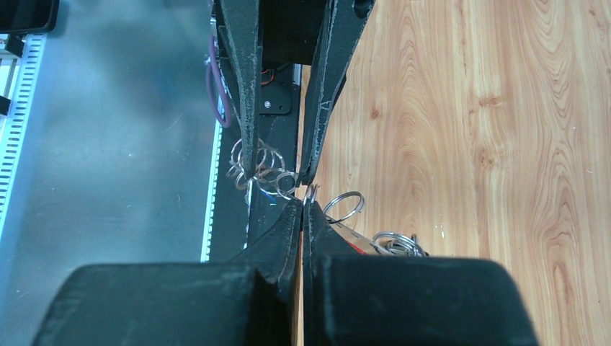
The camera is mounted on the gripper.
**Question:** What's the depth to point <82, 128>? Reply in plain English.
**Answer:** Somewhere near 51.4 centimetres.

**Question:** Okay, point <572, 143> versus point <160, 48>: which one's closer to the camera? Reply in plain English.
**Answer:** Point <572, 143>, it seems.

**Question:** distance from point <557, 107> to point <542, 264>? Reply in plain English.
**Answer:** Roughly 22.5 centimetres in a straight line.

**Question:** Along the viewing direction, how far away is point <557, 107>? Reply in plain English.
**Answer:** Roughly 44.3 centimetres from the viewpoint.

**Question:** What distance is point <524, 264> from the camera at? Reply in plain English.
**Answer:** 40.9 centimetres from the camera.

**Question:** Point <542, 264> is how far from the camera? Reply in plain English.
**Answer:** 40.7 centimetres.

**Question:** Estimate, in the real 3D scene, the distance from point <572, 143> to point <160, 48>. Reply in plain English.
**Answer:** It's about 65.5 centimetres.

